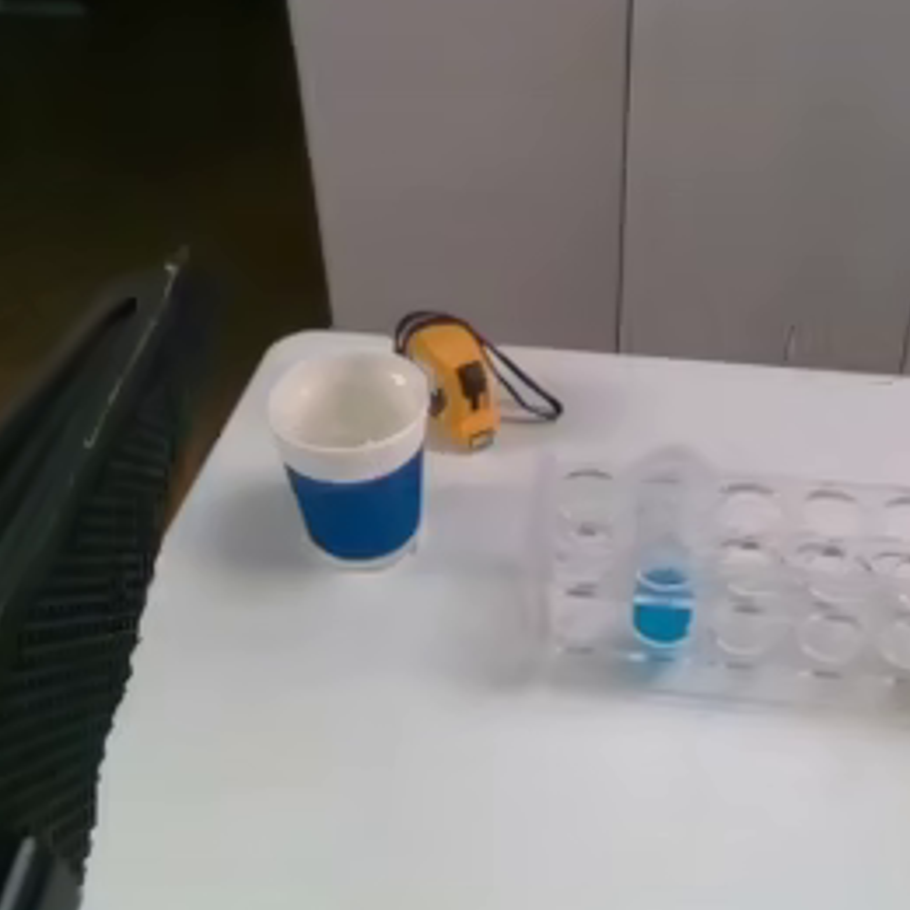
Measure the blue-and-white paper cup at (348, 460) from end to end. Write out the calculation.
True size ≈ 10.3 cm
Edges: (348, 355), (348, 561)
Size in the image = 561 - 355 = 206 px
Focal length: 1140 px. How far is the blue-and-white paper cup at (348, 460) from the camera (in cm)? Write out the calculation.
Depth = focal length × true size / size in the image = 1140 × 10.3 / 206 = 57.0 cm
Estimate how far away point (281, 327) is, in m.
2.044
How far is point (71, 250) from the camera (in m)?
2.244
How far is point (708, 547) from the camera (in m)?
0.498
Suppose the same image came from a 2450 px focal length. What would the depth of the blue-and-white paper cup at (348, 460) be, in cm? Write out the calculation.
Depth = focal length × true size / size in the image = 2450 × 10.3 / 206 = 122.5 cm
